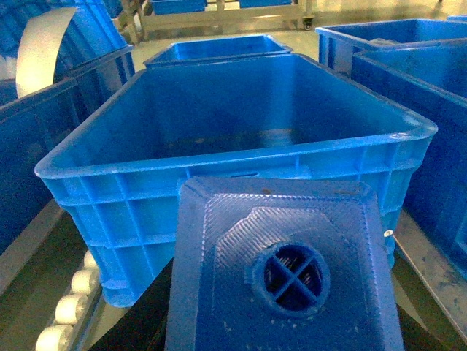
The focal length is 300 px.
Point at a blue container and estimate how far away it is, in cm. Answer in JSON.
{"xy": [233, 157], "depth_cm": 21.0}
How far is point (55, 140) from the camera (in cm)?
51.4
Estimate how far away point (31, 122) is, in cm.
45.1
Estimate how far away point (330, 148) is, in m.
0.212
